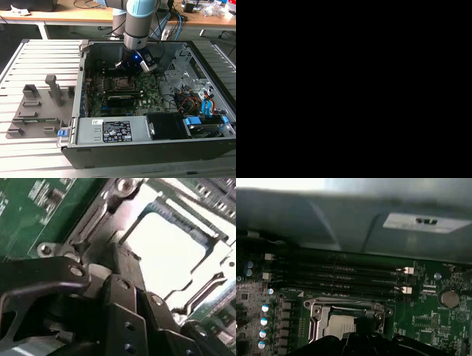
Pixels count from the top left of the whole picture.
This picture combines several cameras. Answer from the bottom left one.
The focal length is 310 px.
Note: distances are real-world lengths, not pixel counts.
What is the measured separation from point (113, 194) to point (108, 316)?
7.2 cm

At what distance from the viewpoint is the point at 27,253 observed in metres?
0.165

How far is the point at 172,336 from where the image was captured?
0.327 feet

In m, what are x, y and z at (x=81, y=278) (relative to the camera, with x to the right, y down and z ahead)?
(-0.013, 0.004, 0.111)

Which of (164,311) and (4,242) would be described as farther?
(4,242)

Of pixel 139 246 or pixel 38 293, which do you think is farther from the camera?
pixel 139 246

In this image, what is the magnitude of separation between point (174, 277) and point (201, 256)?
18mm

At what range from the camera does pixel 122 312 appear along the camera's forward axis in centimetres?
9.9

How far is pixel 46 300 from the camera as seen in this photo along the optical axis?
0.346ft

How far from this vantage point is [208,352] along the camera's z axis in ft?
0.356

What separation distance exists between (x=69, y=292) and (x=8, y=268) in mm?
22

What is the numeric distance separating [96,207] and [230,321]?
0.346 feet

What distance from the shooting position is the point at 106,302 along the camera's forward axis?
0.105 meters

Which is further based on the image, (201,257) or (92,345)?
(201,257)

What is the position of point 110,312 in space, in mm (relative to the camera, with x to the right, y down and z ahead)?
(-3, 14, 96)

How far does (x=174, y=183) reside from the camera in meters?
0.150

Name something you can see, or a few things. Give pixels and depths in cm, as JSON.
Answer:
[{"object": "cpu", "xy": [167, 246], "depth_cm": 15.9}]

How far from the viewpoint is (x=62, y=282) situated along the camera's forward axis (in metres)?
0.102
